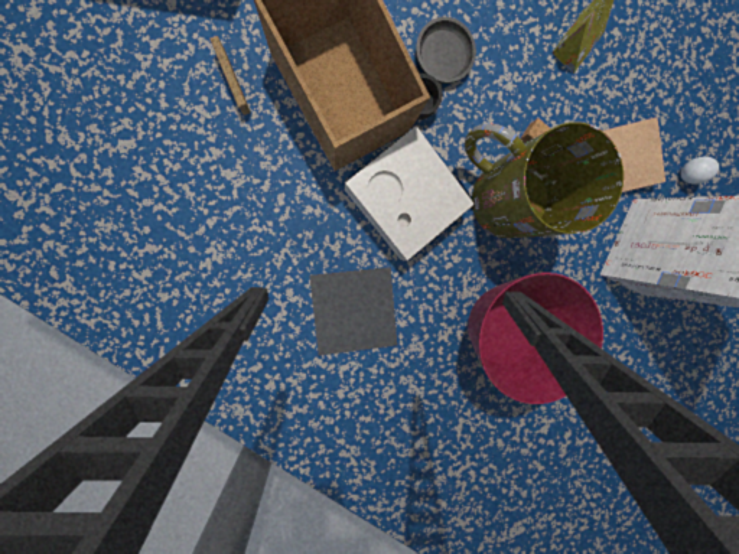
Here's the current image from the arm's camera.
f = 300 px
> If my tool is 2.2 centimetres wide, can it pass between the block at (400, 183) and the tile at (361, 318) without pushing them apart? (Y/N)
N
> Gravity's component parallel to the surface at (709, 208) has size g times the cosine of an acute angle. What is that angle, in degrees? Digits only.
18
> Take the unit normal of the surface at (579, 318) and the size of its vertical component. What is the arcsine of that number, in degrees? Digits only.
16
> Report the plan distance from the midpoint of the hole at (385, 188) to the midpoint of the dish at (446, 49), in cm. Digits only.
14.3
